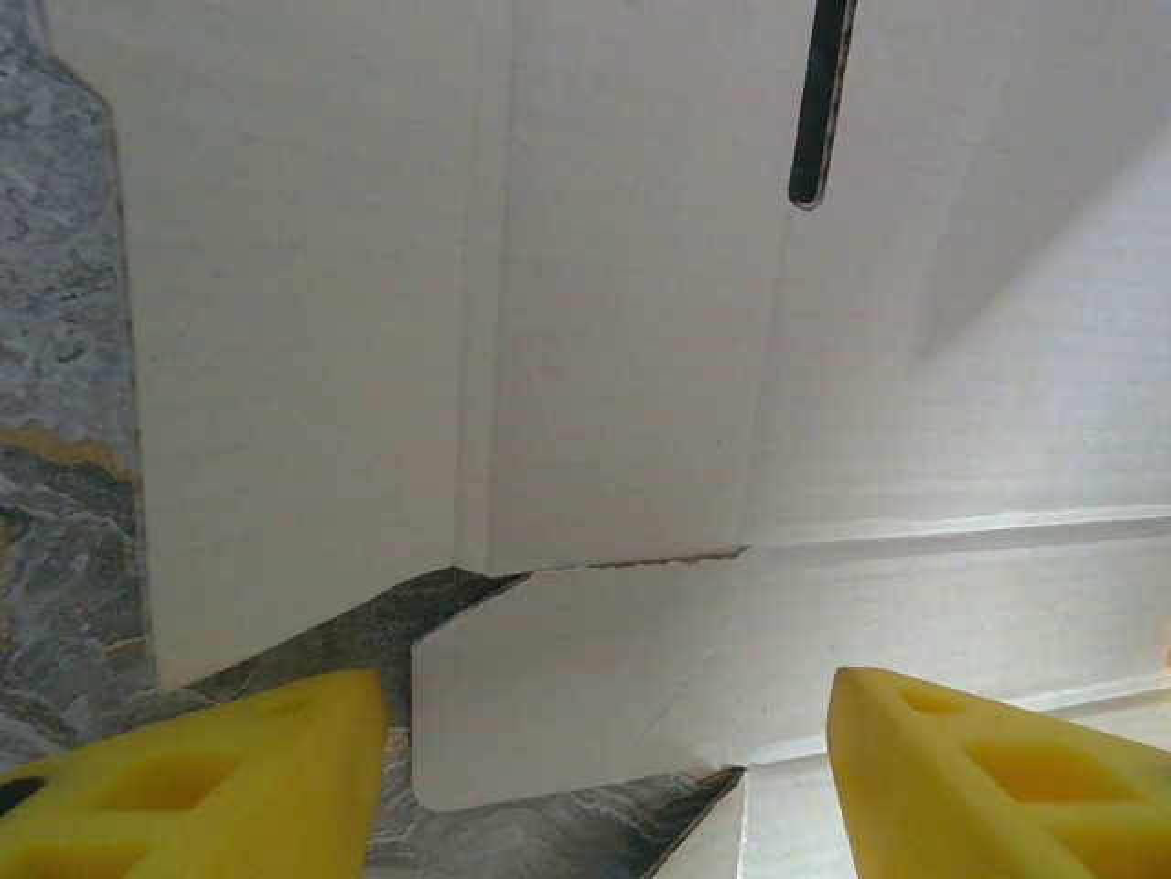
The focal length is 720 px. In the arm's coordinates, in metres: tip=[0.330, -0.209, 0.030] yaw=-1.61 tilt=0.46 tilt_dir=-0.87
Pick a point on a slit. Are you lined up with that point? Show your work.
Slit: pixel (802, 187)
Spot straight below the gripper: (570, 664)
Error right in the image ~ 0.035 m
Error up in the image ~ 0.070 m
Image right, in the arm's axes = (cos(yaw), sin(yaw)) = (cos(-1.61), sin(-1.61)) = (-0.039, -0.999)
Image up, in the arm's axes = (-sin(yaw), cos(yaw)) = (0.999, -0.039)
Move = error right * image right + error up * image up = 0.035 * (-0.039, -0.999) + 0.070 * (0.999, -0.039) = (0.069, -0.038) m
Target = tip + move = (0.330, -0.209) + (0.069, -0.038) = (0.399, -0.247) m
Distance to move = sqrt(0.069**2 + (-0.038)**2) = 0.079 m
Lined up (within 0.02 m)? 0.079 >= 0.02, so no
